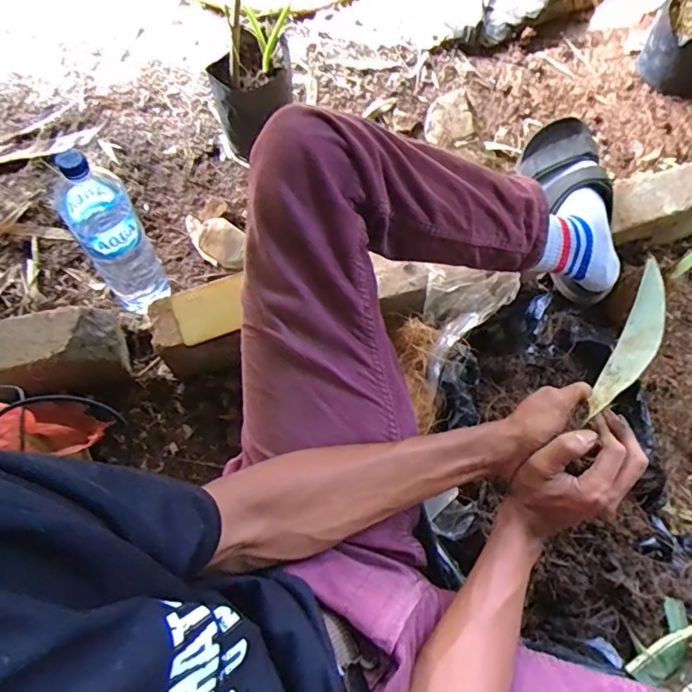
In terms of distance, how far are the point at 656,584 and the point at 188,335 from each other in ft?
2.35

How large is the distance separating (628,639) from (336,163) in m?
0.70

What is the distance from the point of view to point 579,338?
83.6cm

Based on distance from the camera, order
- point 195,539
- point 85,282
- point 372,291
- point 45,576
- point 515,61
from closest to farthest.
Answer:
point 45,576 < point 195,539 < point 372,291 < point 85,282 < point 515,61

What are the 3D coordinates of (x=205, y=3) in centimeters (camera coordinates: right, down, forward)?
(-31.5, -76.8, 114.7)

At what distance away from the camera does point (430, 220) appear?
533mm

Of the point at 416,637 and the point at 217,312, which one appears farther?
the point at 217,312

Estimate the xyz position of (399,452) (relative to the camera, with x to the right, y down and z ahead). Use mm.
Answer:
(46, 93, 445)

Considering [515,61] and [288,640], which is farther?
[515,61]

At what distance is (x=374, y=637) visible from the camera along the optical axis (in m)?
0.38

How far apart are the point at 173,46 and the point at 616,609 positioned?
4.156ft

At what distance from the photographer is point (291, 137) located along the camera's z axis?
0.43m

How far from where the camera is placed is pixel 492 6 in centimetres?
113.5

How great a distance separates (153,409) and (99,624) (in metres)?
0.63

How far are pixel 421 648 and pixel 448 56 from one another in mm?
1127

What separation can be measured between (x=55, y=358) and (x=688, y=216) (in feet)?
3.27

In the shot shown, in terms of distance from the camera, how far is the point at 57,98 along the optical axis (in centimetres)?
101.2

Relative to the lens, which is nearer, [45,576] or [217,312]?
[45,576]

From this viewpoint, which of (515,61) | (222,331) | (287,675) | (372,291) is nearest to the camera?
(287,675)

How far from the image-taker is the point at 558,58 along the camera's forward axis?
1171mm

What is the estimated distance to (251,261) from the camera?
469mm

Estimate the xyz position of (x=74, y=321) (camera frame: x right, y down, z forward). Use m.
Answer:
(-0.368, -0.034, 0.695)

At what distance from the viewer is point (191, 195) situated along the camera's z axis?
38.85 inches
